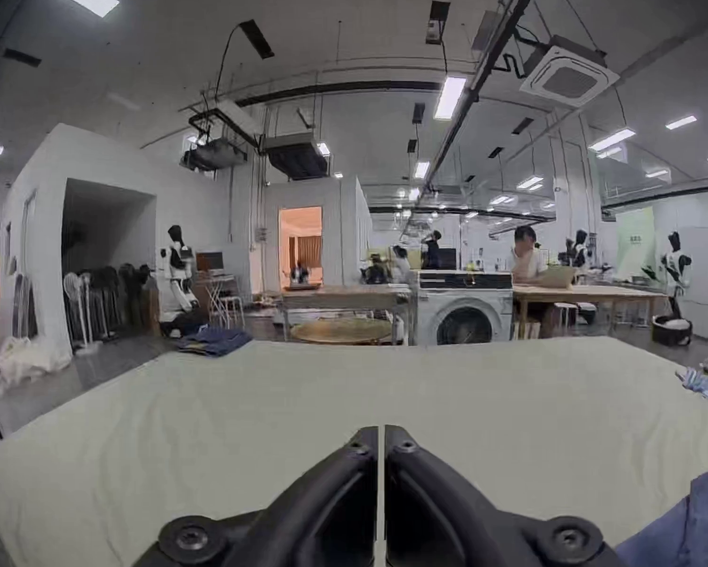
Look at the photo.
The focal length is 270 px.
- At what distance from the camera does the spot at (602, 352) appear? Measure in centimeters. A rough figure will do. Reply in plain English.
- 72 centimetres or so.
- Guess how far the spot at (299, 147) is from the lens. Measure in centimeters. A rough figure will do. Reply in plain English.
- Estimated at 498 centimetres.
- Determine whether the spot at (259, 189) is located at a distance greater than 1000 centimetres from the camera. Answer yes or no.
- No
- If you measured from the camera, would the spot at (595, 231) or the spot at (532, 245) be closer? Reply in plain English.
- The spot at (532, 245), I think.
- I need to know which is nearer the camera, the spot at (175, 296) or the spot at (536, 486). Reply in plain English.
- That would be the spot at (536, 486).
